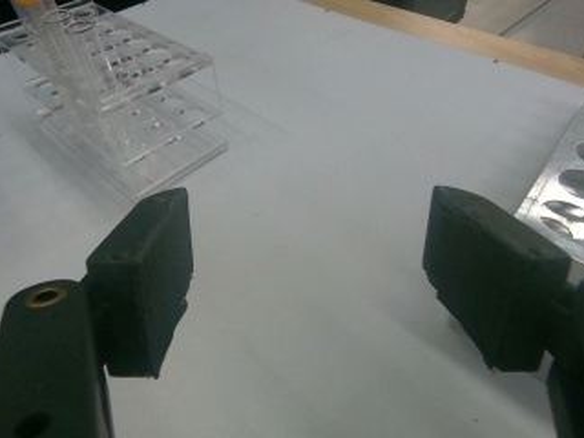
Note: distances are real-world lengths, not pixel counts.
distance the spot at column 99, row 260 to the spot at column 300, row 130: 25.5 centimetres
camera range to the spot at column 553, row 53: 41.9 centimetres
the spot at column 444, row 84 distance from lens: 34.7 centimetres
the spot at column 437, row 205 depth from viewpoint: 9.2 centimetres
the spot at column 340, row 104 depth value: 33.1 centimetres
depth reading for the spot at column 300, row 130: 30.9 centimetres
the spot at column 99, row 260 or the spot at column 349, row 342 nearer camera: the spot at column 99, row 260
